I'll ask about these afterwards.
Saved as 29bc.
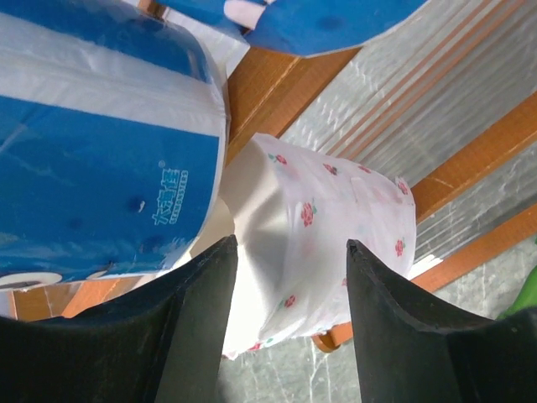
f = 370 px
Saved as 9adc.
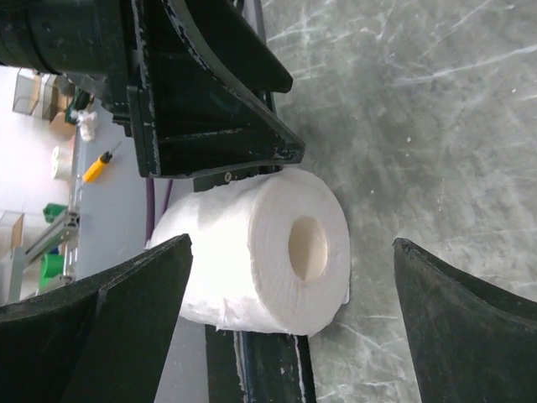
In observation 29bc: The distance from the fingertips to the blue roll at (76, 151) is 3 inches.
